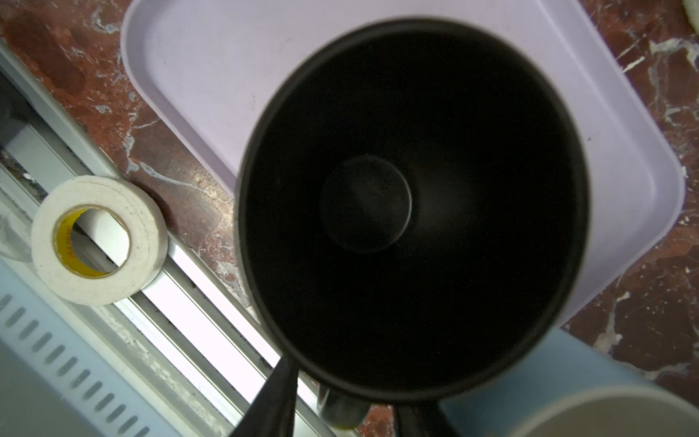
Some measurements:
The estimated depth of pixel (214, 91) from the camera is 15 centimetres.
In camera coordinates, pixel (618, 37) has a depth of 16 centimetres.
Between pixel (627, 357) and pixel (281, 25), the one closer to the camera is pixel (281, 25).
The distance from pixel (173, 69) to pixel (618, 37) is 28 centimetres.
